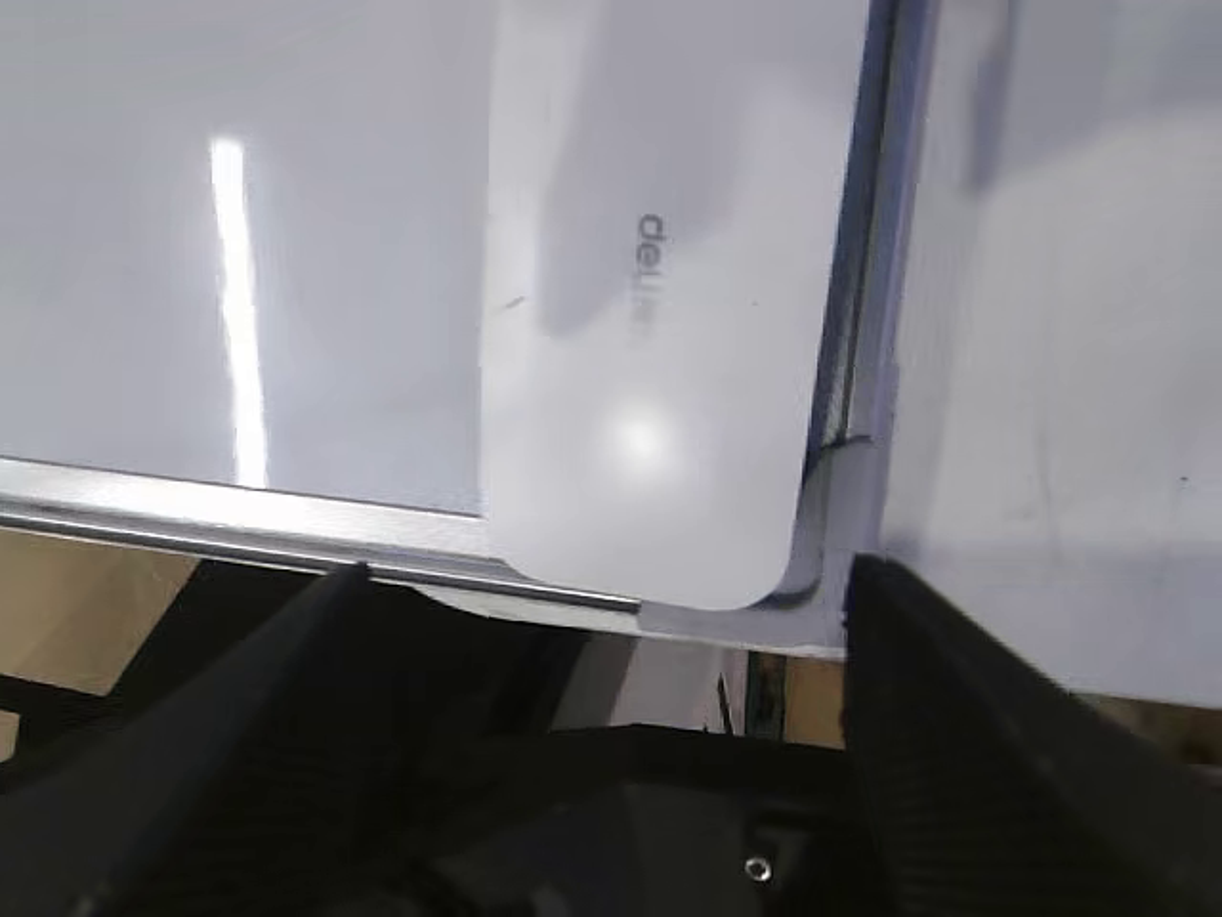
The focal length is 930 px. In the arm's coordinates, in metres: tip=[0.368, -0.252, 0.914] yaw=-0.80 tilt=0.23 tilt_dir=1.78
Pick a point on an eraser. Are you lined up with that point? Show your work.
Eraser: at (657, 325)
Going straight down, the gripper lands at: (659, 470)
Offset right in the picture ~ -0.001 m
Offset up in the picture ~ 0.028 m
Picture right, in the arm's axes = (cos(yaw), sin(yaw)) = (cos(-0.80), sin(-0.80)) = (0.697, -0.717)
Picture up, in the arm's axes = (-sin(yaw), cos(yaw)) = (0.717, 0.697)
Move = offset right * picture right + offset up * picture up = -0.001 * (0.697, -0.717) + 0.028 * (0.717, 0.697) = (0.019, 0.020) m
New position = tip + move = (0.368, -0.252) + (0.019, 0.020) = (0.387, -0.232) m
Distance to move = sqrt(0.019**2 + 0.020**2) = 0.028 m
Lined up (within 0.02 m)? 0.028 >= 0.02, so no
